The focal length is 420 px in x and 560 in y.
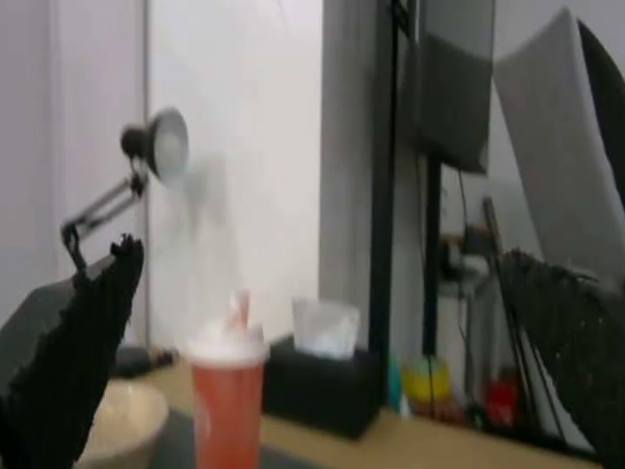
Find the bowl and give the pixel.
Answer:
(119, 447)

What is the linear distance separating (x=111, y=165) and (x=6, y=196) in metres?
0.319

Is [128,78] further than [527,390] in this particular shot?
No

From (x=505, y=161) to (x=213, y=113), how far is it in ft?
7.005

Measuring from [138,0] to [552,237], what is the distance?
64.36 inches

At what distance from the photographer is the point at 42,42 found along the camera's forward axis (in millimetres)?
1258

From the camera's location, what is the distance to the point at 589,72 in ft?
4.518

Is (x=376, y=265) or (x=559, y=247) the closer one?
(x=376, y=265)

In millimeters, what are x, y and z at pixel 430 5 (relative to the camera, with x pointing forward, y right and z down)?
(772, 208, -305)

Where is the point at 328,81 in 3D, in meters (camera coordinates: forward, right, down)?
(0.907, 0.033, -0.244)

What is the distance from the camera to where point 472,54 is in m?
1.175

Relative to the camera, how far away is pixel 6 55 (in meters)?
1.163

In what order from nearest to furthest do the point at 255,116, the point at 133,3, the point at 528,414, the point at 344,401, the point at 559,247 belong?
the point at 344,401 < the point at 255,116 < the point at 133,3 < the point at 559,247 < the point at 528,414

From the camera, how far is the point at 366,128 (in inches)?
40.88

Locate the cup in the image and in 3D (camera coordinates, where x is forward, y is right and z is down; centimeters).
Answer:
[227,427], at (40.7, -8.5, 14.4)

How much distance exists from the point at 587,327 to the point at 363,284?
0.970 metres

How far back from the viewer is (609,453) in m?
0.089

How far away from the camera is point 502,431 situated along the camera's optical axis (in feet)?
7.220

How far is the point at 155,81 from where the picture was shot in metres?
1.129
